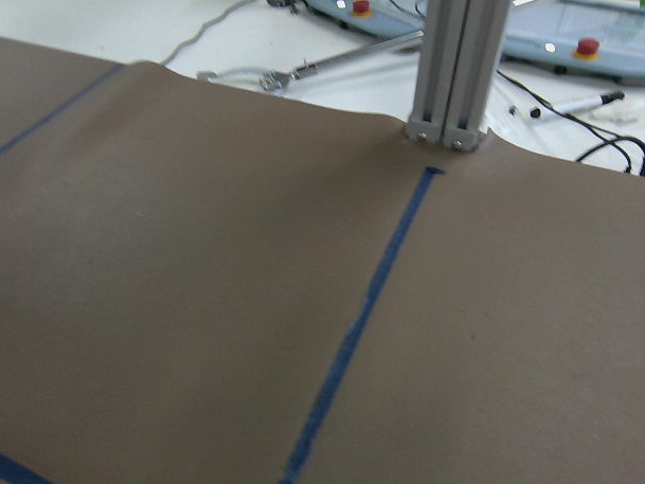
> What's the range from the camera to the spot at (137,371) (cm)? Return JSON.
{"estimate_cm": 31.9}
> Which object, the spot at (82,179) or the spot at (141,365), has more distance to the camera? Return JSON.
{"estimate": "spot at (82,179)"}
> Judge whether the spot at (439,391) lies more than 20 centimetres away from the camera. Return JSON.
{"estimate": true}
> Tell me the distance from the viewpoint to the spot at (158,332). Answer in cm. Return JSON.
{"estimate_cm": 33.8}
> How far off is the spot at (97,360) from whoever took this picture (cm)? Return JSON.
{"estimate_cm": 32.6}
